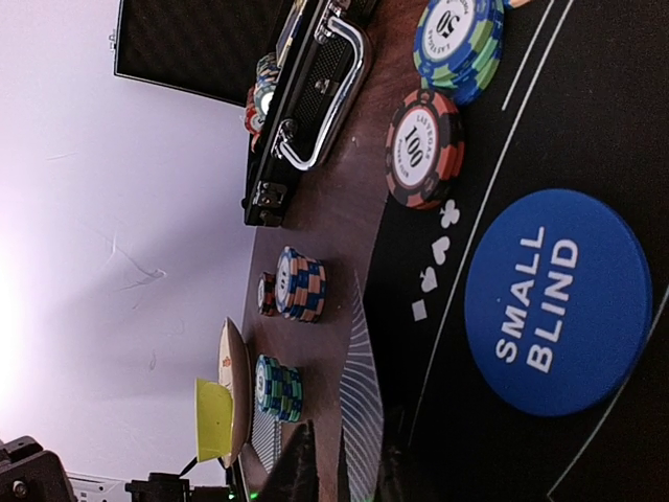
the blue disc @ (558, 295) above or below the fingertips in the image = above
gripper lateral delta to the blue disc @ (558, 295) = right 43 millimeters
